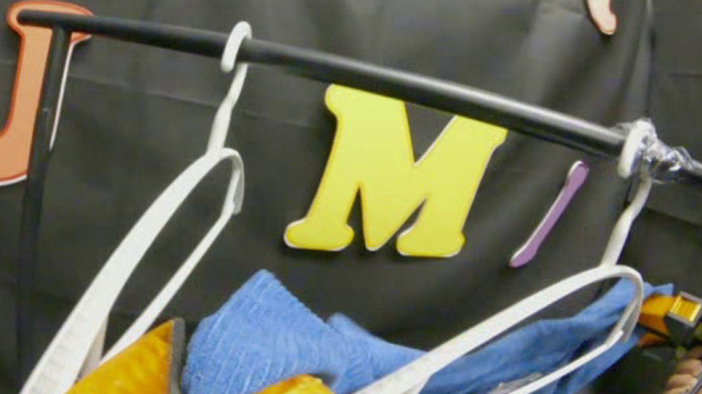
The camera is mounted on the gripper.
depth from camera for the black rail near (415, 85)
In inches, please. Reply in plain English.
The range from the camera to the black rail near (415, 85) is 8.0 inches.

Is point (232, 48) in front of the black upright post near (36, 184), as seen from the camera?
yes

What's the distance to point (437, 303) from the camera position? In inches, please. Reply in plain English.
Point (437, 303) lies at roughly 29.7 inches from the camera.

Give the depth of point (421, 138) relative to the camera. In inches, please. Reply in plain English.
Point (421, 138) lies at roughly 24.6 inches from the camera.

